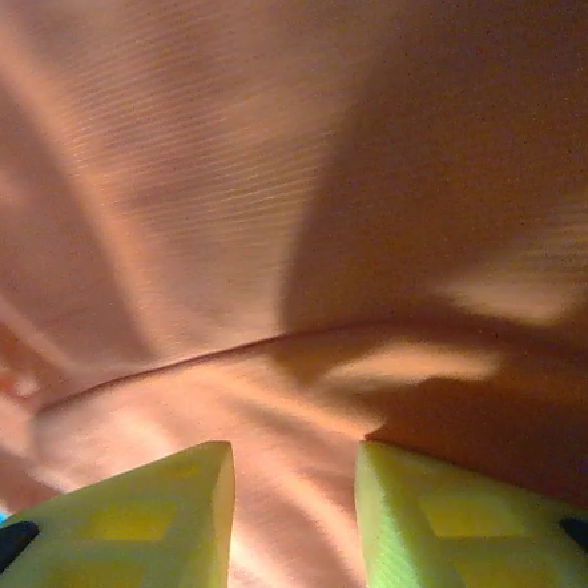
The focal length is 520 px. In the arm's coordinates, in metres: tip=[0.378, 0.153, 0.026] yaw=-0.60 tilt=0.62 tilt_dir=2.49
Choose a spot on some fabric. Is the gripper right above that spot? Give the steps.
Fabric: at (156, 172)
Going straight down, the gripper lands at: (332, 426)
Error right in the image ~ -0.048 m
Error up in the image ~ 0.044 m
Image right, in the arm's axes = (cos(yaw), sin(yaw)) = (cos(-0.60), sin(-0.60)) = (0.825, -0.565)
Image up, in the arm's axes = (-sin(yaw), cos(yaw)) = (0.565, 0.825)
Move = error right * image right + error up * image up = -0.048 * (0.825, -0.565) + 0.044 * (0.565, 0.825) = (-0.015, 0.063) m
New position = tip + move = (0.378, 0.153) + (-0.015, 0.063) = (0.363, 0.216) m
Distance to move = sqrt((-0.015)**2 + 0.063**2) = 0.065 m
Lined up (within 0.02 m)? 0.065 >= 0.02, so no
